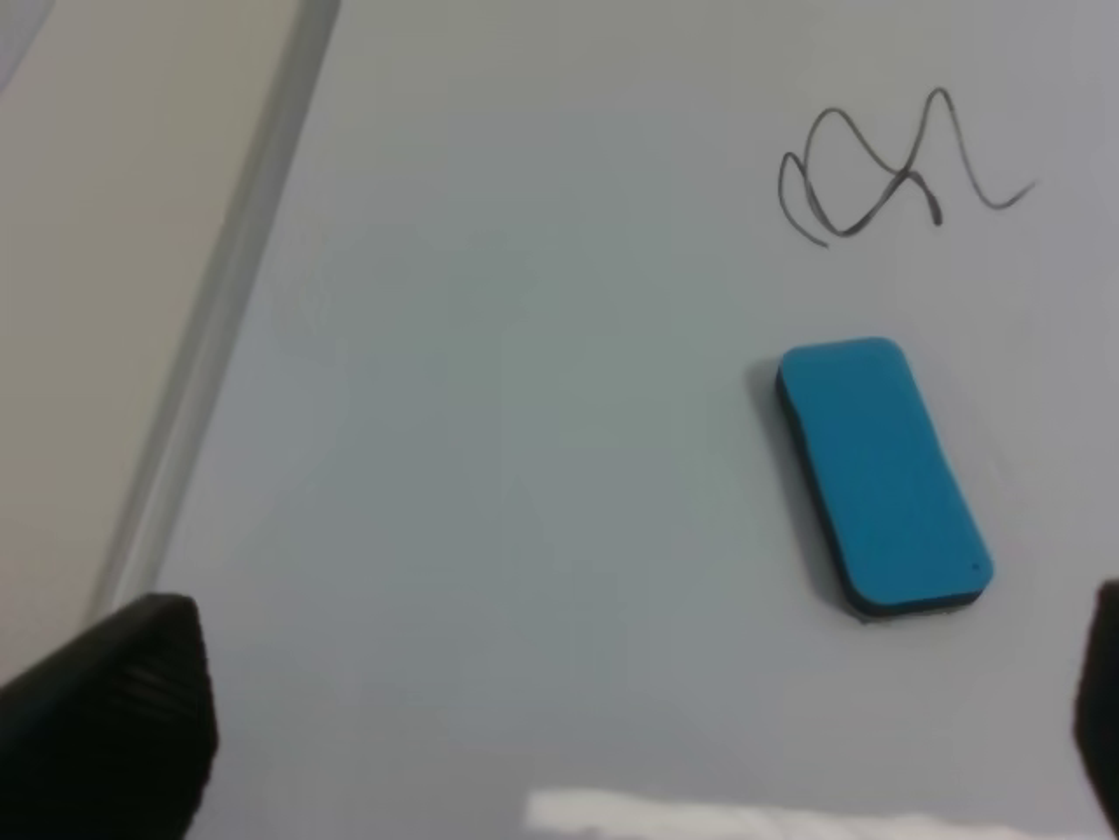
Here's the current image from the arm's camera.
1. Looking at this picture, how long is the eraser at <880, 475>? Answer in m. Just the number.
0.096
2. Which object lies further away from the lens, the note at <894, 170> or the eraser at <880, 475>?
note
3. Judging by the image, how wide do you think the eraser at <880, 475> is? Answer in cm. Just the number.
4.5
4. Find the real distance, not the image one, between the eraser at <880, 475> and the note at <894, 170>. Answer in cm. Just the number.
14.6
